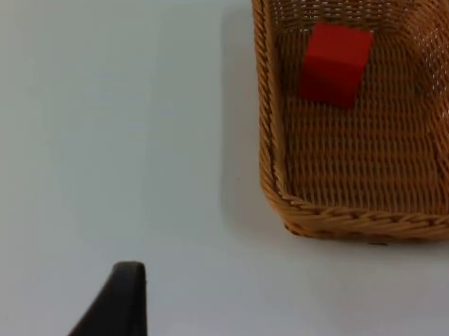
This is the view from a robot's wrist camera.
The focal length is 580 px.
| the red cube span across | 1.9in. |
